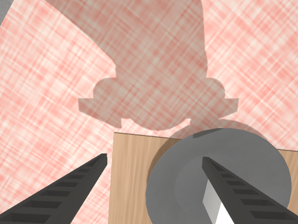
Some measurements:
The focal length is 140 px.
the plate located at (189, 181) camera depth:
178 mm.
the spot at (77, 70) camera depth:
161 mm.
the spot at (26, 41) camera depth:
155 mm.
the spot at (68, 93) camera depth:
166 mm.
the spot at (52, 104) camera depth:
168 mm.
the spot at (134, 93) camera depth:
165 mm.
